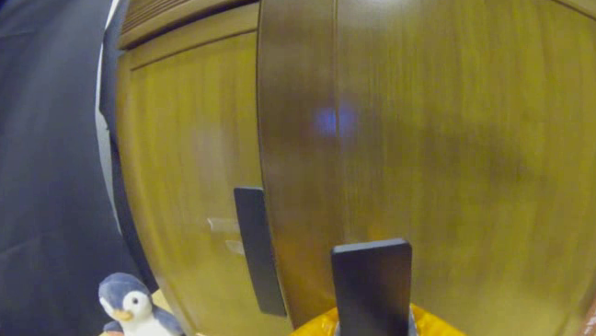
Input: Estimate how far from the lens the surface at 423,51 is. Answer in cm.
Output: 11.6 centimetres
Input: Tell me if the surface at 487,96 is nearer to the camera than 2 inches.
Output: no
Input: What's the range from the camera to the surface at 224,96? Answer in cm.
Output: 26.5 centimetres
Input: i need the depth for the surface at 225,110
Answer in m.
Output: 0.267 metres
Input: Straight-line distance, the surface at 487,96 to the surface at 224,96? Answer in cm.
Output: 22.1 centimetres
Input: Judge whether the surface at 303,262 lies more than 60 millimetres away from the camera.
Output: yes
